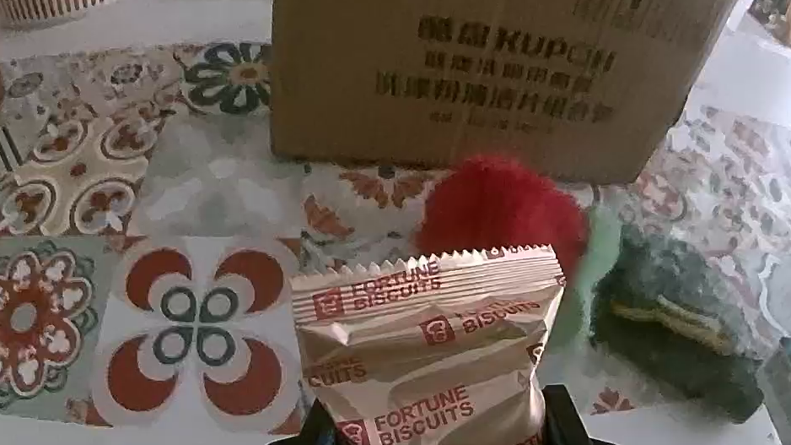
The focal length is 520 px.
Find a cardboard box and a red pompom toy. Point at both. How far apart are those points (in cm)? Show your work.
Cardboard box: pixel (455, 14), depth ~ 22.0 cm
Red pompom toy: pixel (492, 201), depth ~ 20.7 cm
Offset in the image plane ~ 9.1 cm
Depth offset = 22.0 - 20.7 = 1.3 cm
Straight-line distance = sqrt(offset in the image plane**2 + depth offset**2) = sqrt(9.1**2 + 1.3**2) = 9.2 cm
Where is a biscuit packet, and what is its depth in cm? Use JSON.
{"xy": [417, 354], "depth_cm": 10.3}
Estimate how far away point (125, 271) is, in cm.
21.8
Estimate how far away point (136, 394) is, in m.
0.185
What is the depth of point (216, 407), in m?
0.191
